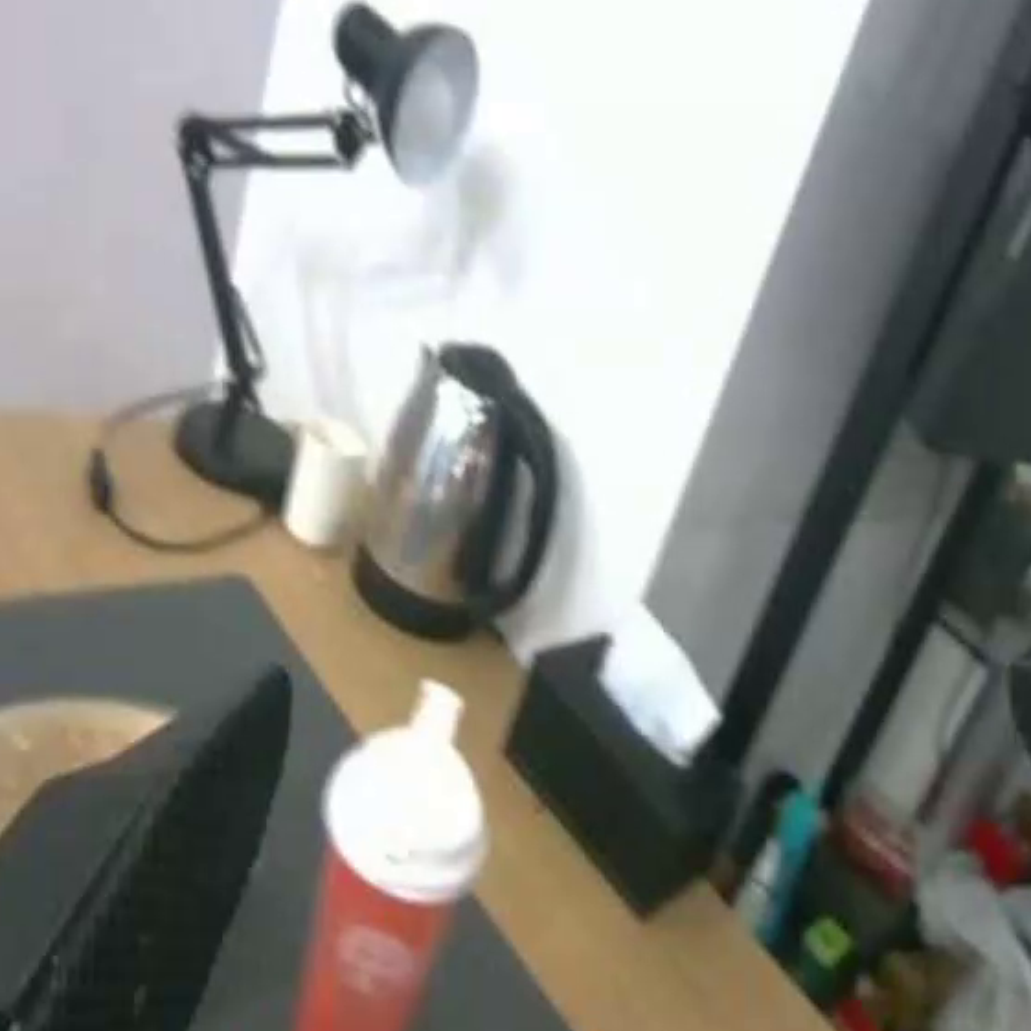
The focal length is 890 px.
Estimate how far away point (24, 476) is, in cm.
88.4
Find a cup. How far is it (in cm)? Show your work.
Pixel: (328, 480)
Endpoints: (290, 478), (363, 489)
Apparent size = sqrt((363 - 290)**2 + (489 - 478)**2) = 74 px
Physical size ~ 8.1 cm
Depth = focal length * physical size / apparent size = 890 * 8.1 / 74 = 97.4 cm
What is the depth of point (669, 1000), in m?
0.78
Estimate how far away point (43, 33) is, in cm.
119.2
